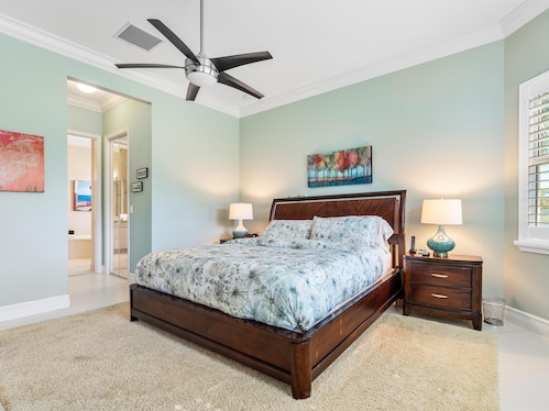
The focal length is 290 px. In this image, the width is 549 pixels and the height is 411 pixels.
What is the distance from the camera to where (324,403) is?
1.55 m

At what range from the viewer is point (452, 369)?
185 cm

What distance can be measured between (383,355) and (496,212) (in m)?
1.96

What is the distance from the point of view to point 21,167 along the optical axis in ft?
10.3

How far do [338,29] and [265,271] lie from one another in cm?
263

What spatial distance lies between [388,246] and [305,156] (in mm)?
1933

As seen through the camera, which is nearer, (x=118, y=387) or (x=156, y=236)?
(x=118, y=387)

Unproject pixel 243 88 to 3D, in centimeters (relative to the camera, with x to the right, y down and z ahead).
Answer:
(-28, -112, 283)

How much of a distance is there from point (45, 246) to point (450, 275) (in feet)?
14.0

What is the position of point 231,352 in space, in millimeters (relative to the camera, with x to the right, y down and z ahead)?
(-285, 1007, 1938)

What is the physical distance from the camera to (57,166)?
339 centimetres

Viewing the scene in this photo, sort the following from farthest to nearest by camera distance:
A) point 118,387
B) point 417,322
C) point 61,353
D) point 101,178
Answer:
point 101,178 → point 417,322 → point 61,353 → point 118,387

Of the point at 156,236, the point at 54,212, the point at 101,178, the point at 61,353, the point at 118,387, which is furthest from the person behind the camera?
the point at 101,178

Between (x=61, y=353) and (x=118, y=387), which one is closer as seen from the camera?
(x=118, y=387)

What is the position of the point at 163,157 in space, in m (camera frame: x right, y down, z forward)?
(-1.61, -0.69, 4.34)

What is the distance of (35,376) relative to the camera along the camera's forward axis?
1.91m

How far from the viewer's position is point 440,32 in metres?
2.99

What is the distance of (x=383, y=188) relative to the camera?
12.0 feet

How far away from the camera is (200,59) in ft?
7.81

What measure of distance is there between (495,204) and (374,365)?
2.13m

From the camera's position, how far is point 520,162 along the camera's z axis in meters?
2.59

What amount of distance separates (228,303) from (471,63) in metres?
3.46

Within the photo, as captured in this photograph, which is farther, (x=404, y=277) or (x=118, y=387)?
(x=404, y=277)
